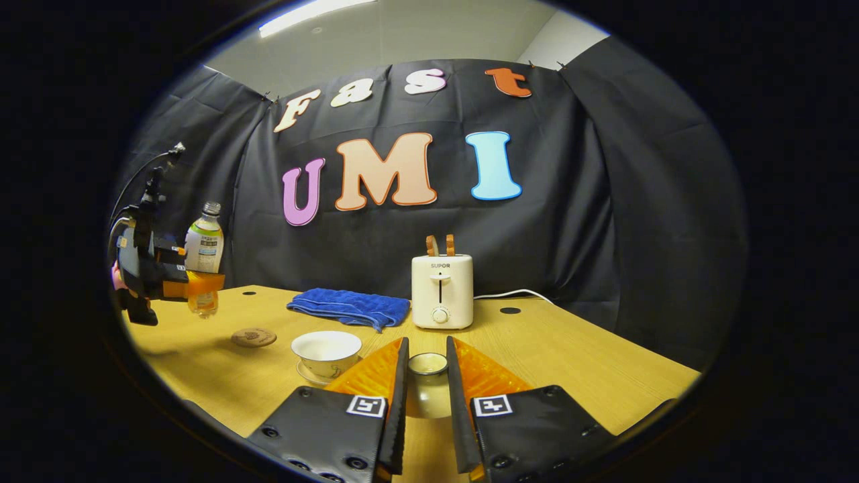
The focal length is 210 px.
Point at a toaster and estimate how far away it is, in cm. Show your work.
Location: (443, 274)
Opposite edges: (411, 291), (472, 291)
Size in the image = 472 - 411 = 61 px
Physical size ≈ 12.4 cm
Distance = focal length · physical size / size in the image = 210 · 12.4 / 61 = 42.7 cm
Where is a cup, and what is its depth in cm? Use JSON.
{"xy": [326, 349], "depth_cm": 22.9}
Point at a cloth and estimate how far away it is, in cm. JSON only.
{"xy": [359, 309], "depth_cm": 47.9}
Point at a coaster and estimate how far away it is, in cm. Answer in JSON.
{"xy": [264, 337], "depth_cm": 28.1}
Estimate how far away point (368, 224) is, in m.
0.748
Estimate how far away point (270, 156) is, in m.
0.836
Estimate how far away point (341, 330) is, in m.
0.395
